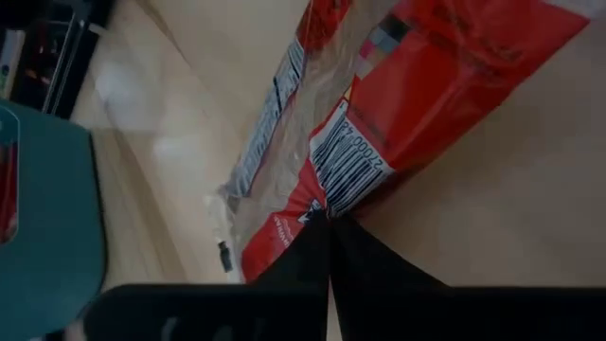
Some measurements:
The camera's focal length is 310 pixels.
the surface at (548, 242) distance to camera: 0.098 metres.
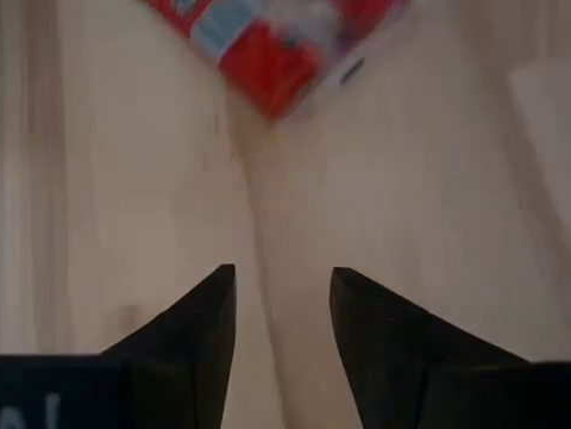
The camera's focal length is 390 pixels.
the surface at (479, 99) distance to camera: 0.196 metres.
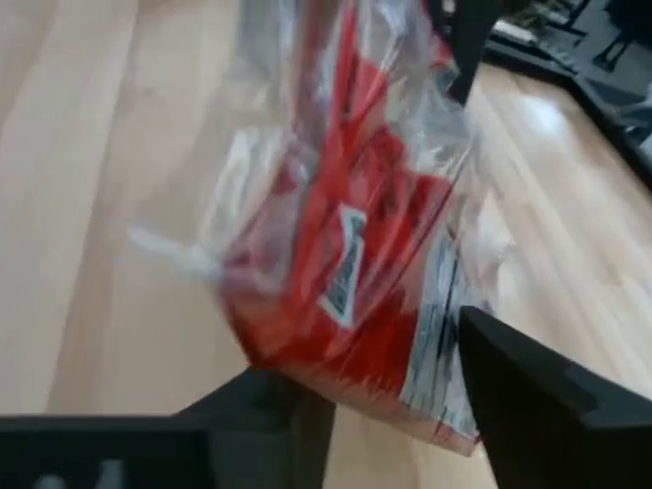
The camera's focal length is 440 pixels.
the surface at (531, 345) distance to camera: 0.079 metres.
